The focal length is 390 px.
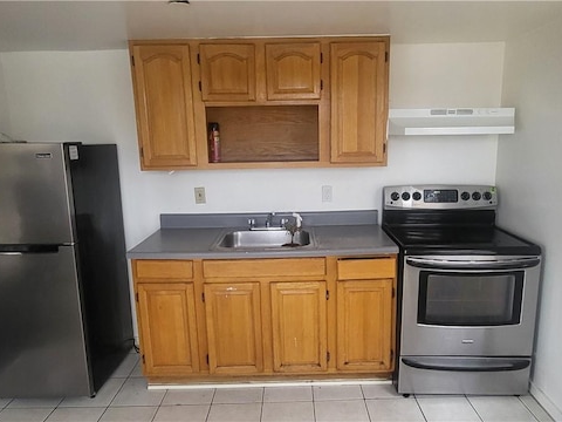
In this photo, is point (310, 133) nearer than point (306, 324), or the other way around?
point (306, 324)

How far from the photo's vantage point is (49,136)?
2783 mm

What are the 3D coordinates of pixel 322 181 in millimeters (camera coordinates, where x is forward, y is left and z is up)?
(2767, -298, 212)

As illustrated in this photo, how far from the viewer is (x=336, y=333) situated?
7.60 ft

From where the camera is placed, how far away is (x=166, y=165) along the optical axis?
8.22 feet

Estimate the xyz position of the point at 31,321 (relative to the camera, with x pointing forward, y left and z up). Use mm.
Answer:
(2296, 1409, -626)

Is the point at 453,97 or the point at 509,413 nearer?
the point at 509,413

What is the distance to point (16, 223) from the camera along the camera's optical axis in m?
2.19

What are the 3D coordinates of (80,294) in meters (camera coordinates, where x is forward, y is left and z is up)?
(2.26, 1.12, -0.47)

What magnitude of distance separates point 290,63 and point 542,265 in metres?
1.85

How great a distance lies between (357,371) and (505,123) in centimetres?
175

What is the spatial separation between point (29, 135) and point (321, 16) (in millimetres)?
2141

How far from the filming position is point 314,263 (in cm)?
225

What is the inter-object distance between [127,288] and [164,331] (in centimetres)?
68

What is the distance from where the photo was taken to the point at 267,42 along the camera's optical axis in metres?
2.35

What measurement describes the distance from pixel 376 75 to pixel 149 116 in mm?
1414

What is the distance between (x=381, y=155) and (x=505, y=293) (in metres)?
1.07

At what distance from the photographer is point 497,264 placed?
2066mm

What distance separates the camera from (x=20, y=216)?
217cm

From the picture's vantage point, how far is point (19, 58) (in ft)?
8.85
